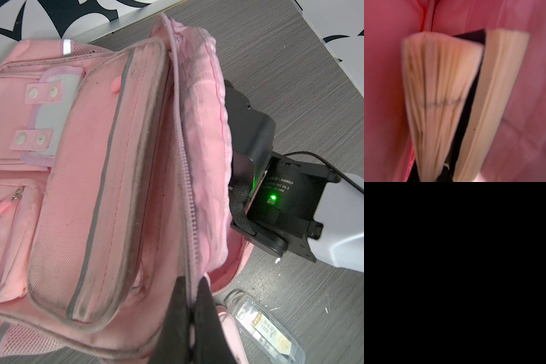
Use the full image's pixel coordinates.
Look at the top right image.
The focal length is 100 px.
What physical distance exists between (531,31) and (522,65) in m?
0.017

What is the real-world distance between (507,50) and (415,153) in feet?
0.264

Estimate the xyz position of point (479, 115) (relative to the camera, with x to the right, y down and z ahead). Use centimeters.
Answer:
(1.6, 1.6, 7.6)

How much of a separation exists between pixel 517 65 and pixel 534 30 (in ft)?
0.058

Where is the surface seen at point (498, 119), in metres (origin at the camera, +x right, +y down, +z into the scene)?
(0.030, 0.020, 0.084)

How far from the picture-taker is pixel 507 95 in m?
0.076

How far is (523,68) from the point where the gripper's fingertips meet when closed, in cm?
9.1

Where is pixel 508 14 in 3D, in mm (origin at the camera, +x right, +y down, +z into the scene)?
(30, -43, 70)

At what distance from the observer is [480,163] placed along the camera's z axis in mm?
99

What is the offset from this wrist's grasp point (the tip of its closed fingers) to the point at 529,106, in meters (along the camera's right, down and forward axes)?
(0.066, -0.043, -0.019)

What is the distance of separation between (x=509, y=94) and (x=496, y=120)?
0.064 ft

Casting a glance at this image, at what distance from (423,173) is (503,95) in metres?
0.067

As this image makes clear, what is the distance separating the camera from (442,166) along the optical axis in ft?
0.223

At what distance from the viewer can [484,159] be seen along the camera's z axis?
0.327 feet

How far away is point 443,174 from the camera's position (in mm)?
62

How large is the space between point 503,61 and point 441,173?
7.1cm

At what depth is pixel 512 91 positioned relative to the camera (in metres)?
0.077

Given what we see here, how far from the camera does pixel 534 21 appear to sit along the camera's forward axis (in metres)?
0.066

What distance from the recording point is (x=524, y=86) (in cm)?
7.2

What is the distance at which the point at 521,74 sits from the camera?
0.072 meters
